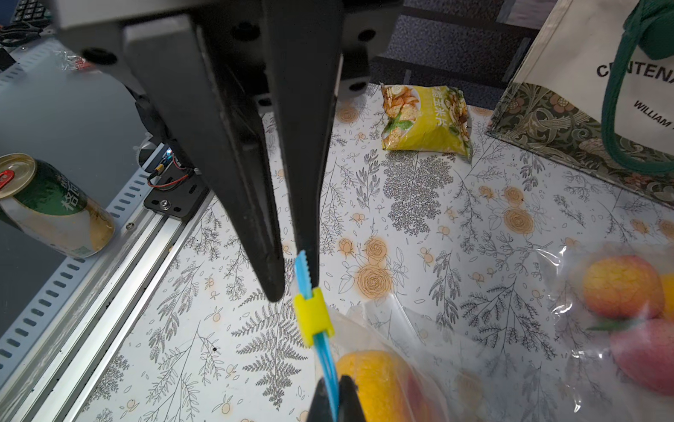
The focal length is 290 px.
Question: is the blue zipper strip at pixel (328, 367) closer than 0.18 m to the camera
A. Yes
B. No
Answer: A.

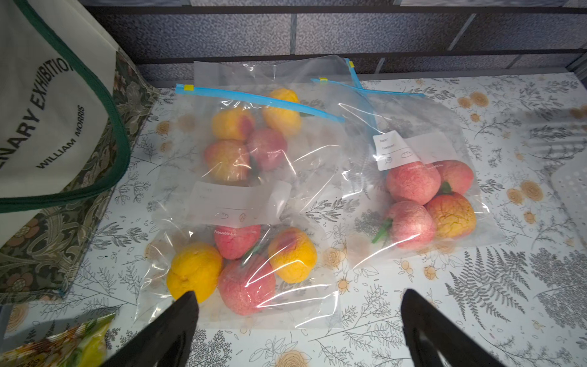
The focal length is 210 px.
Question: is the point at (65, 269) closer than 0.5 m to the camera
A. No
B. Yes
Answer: B.

